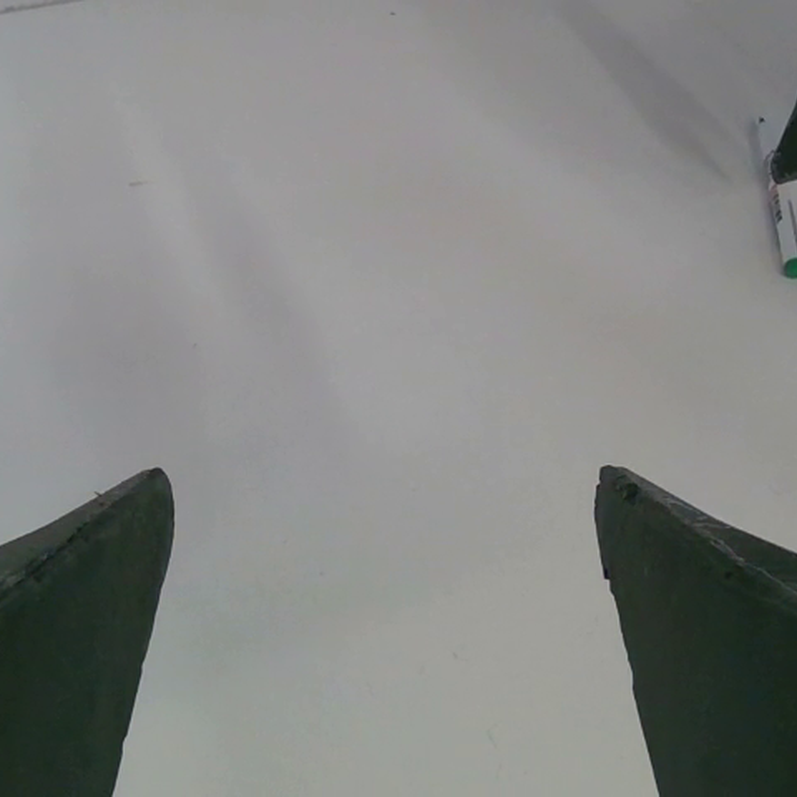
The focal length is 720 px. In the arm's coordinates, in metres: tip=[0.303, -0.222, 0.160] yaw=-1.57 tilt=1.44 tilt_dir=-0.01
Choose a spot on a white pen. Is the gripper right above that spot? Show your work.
White pen: pixel (782, 208)
Spot straight below the gripper: (352, 652)
Gap right in the picture: about 0.245 m
Gap up in the picture: about 0.253 m
Picture right, in the arm's axes = (cos(yaw), sin(yaw)) = (cos(-1.57), sin(-1.57)) = (0.001, -1.000)
Picture up, in the arm's axes = (-sin(yaw), cos(yaw)) = (1.000, 0.001)
Move = gap right * picture right + gap up * picture up = 0.245 * (0.001, -1.000) + 0.253 * (1.000, 0.001) = (0.253, -0.245) m
New position = tip + move = (0.303, -0.222) + (0.253, -0.245) = (0.556, -0.467) m
Length of the move = sqrt(0.253^2 + (-0.245)^2) = 0.352 m
Lined up (within 0.02 m)? 0.352 >= 0.02, so no
